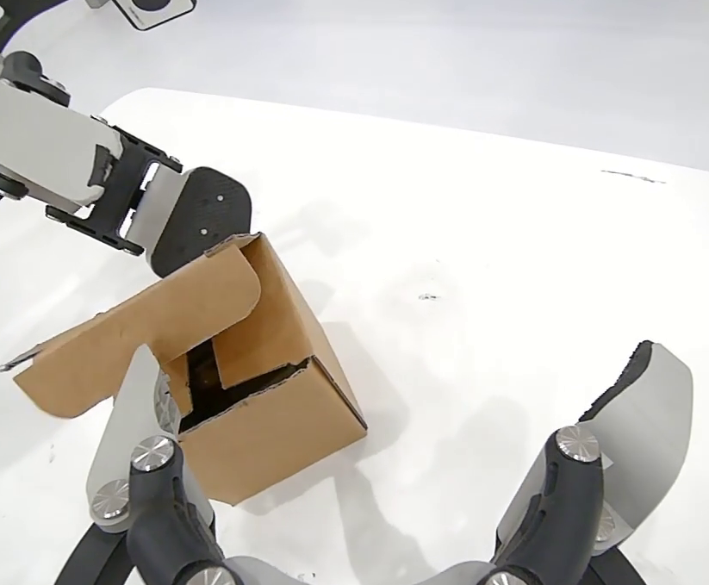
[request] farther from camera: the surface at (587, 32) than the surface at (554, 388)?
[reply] Yes
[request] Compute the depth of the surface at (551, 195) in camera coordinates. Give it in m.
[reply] 0.260 metres
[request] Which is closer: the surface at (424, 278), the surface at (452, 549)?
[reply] The surface at (452, 549)
